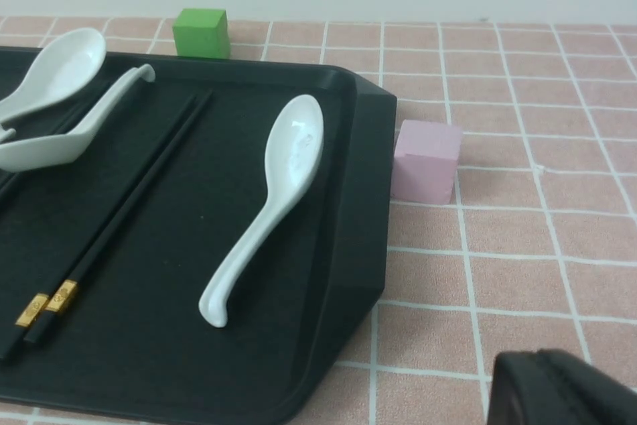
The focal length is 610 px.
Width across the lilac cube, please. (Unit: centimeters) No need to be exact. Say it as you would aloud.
four centimetres

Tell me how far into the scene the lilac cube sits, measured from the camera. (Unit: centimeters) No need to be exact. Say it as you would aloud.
thirty-seven centimetres

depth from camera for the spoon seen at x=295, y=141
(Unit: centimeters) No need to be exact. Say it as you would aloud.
thirty-eight centimetres

